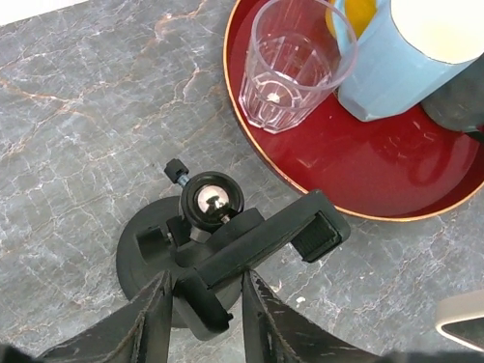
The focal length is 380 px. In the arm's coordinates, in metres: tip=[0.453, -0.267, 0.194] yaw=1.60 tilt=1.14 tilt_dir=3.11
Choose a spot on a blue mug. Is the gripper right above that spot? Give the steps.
Blue mug: pixel (409, 48)
Spot straight below the gripper: (207, 280)
Offset right in the image ≈ 0.154 m
Offset up in the image ≈ 0.179 m
Image right, in the arm's axes = (cos(yaw), sin(yaw)) = (cos(1.60), sin(1.60)) = (-0.029, 1.000)
Image up, in the arm's axes = (-sin(yaw), cos(yaw)) = (-1.000, -0.029)
Move = offset right * image right + offset up * image up = 0.154 * (-0.029, 1.000) + 0.179 * (-1.000, -0.029) = (-0.183, 0.149) m
Target = tip + move = (0.453, -0.267) + (-0.183, 0.149) = (0.270, -0.118) m
Distance to move = sqrt((-0.183)^2 + 0.149^2) = 0.236 m
Lined up (within 0.02 m)? 0.236 >= 0.02, so no
